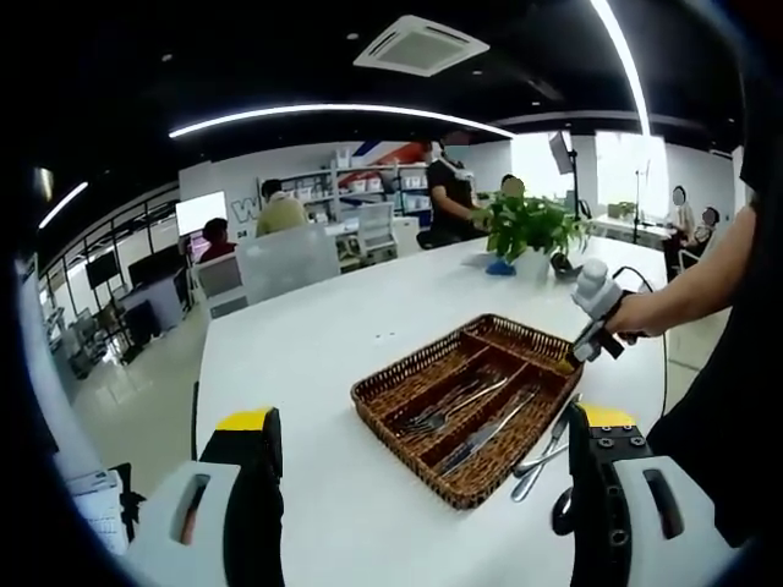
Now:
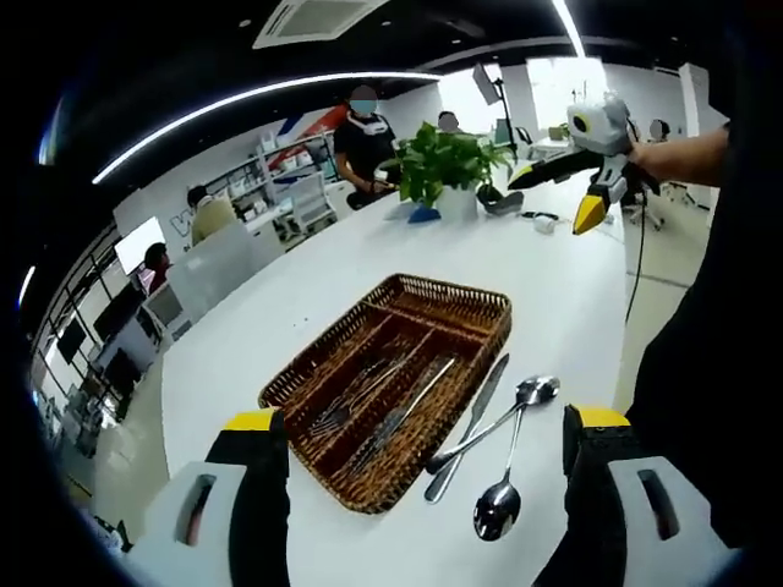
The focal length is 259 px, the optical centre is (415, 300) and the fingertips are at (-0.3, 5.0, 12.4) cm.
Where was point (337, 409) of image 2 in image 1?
[431, 415]
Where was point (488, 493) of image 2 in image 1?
[562, 497]
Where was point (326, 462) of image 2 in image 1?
[425, 458]
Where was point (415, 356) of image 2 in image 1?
[510, 382]
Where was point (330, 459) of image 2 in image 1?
[428, 456]
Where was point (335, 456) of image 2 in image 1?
[432, 455]
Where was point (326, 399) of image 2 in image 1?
[420, 406]
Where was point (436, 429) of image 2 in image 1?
[523, 443]
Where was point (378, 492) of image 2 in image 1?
[473, 488]
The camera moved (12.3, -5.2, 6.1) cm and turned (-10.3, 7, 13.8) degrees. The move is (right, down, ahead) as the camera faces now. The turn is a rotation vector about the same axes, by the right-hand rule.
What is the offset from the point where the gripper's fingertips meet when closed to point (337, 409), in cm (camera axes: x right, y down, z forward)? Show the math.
Match in image 1: (431, 415)
Lens distortion: too large to triangulate
Estimated depth ≈ 33.8 cm
Right of the camera ≈ -11.4 cm
Down from the camera ≈ 15.6 cm
From the fingertips = (right, down, depth) - fingertips = (-11.4, 15.6, 33.8) - (-0.3, 5.0, 12.4) = (-11.1, 10.6, 21.4) cm
Would closing now pinch that exact spot? no
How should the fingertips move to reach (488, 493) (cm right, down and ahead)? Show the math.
Match in image 1: (562, 497)
Lens distortion: too large to triangulate
Estimated depth ≈ 20.2 cm
Right of the camera ≈ 7.4 cm
Down from the camera ≈ 19.6 cm
From the fingertips = (right, down, depth) - fingertips = (7.4, 19.6, 20.2) - (-0.3, 5.0, 12.4) = (7.7, 14.6, 7.8) cm
Would closing now pinch that exact spot? no
